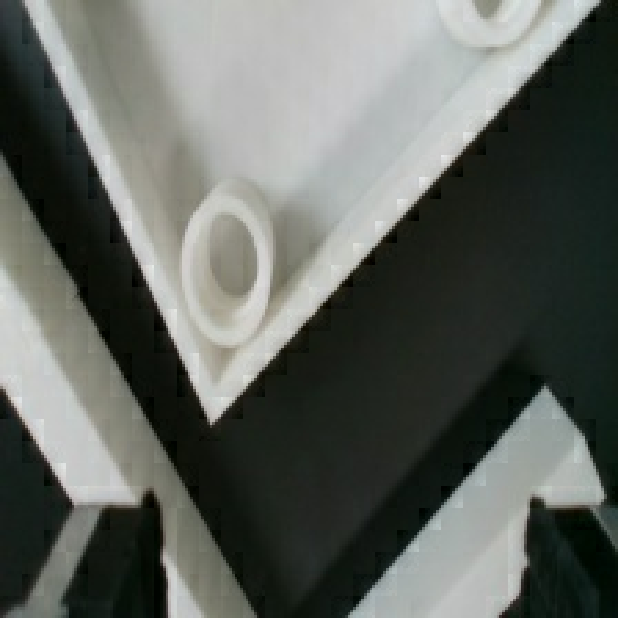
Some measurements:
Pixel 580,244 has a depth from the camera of 0.19 m.
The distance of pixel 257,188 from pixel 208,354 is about 0.04 m.
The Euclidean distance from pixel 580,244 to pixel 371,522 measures 0.12 m.
